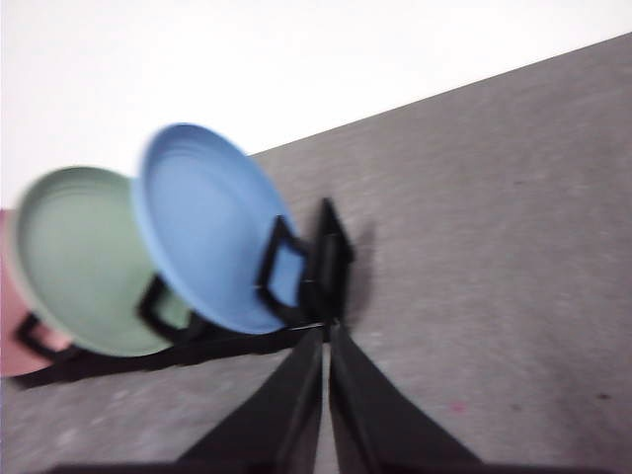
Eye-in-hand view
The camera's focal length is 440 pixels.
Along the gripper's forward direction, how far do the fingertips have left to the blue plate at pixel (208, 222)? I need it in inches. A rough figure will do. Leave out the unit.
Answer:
11
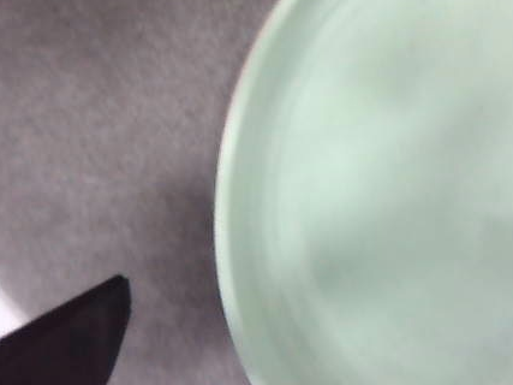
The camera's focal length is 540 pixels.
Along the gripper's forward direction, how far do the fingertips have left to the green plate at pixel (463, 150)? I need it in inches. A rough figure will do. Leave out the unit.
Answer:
3
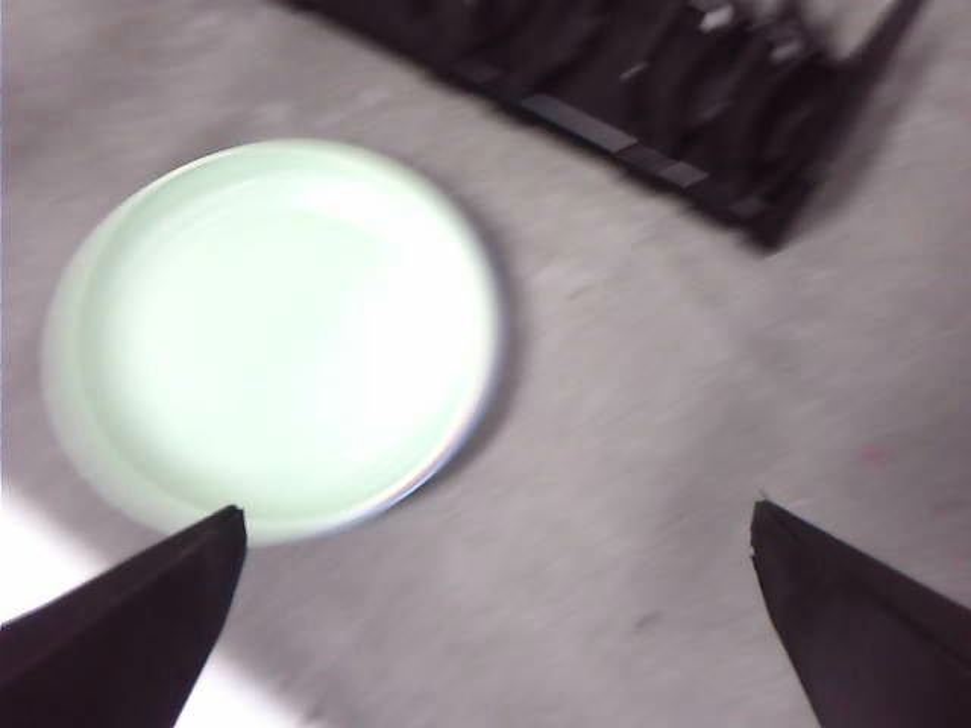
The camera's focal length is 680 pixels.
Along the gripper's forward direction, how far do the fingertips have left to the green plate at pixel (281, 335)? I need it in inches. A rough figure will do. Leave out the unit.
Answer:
9
